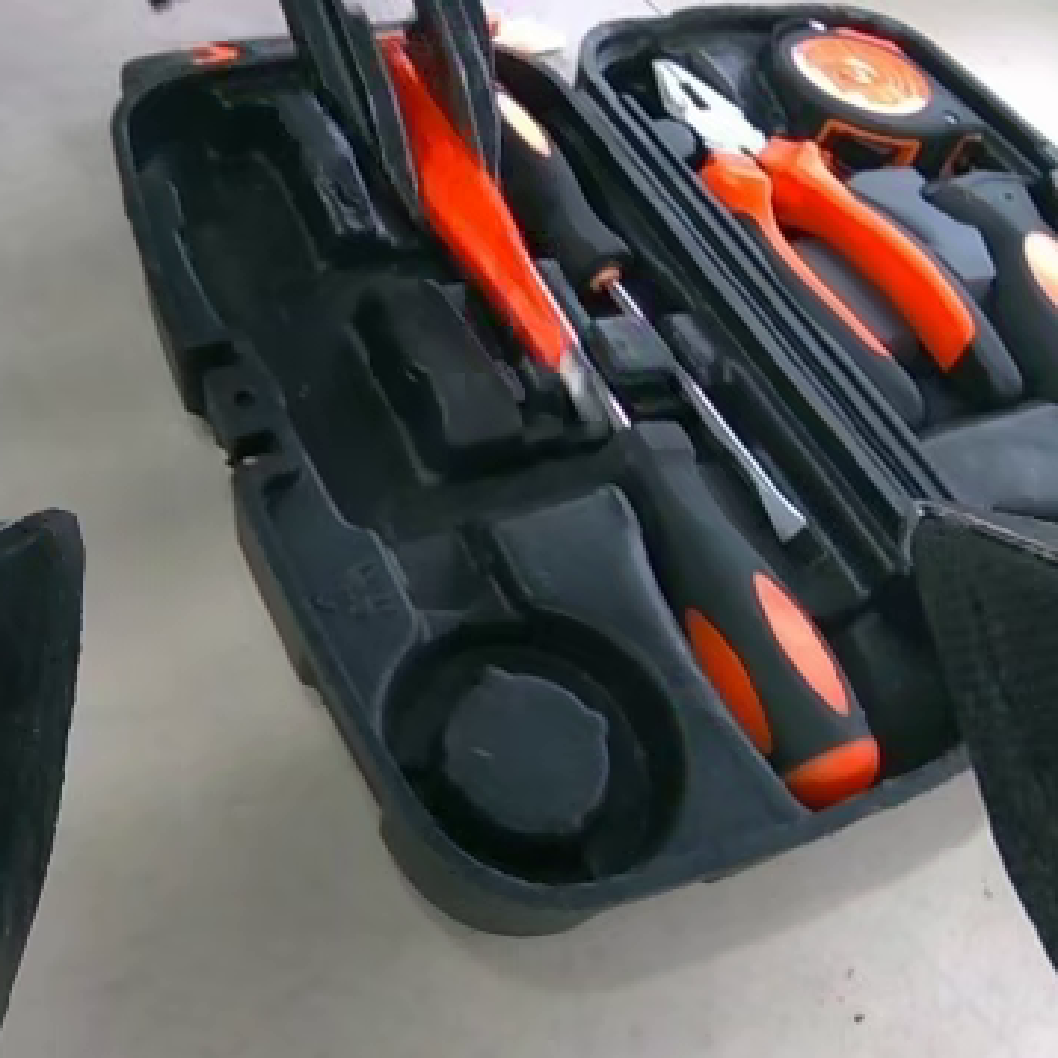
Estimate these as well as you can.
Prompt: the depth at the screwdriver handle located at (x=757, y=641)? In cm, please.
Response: Close to 24.0 centimetres.

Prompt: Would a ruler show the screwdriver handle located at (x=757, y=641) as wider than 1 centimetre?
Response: Yes

